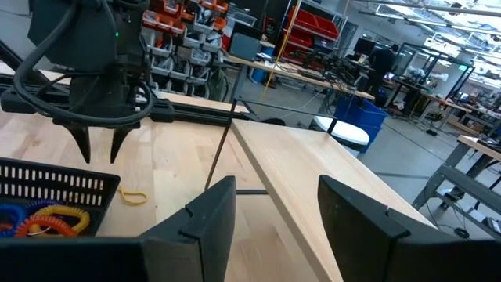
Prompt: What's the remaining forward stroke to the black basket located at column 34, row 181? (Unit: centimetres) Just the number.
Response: 18.0

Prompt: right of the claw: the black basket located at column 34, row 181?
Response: no

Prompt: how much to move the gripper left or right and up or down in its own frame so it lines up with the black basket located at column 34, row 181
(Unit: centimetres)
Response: left by 28.2 and down by 10.0

